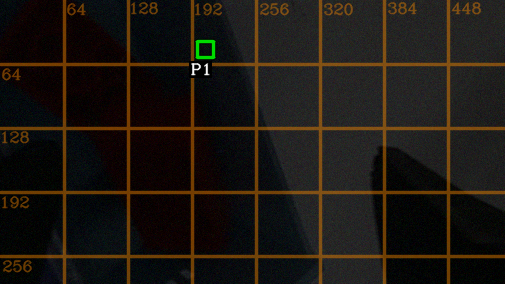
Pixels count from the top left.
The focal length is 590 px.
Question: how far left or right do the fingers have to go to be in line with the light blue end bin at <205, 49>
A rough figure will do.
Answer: left: 4 mm

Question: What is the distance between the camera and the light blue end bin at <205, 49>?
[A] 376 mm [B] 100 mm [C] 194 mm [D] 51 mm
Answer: C

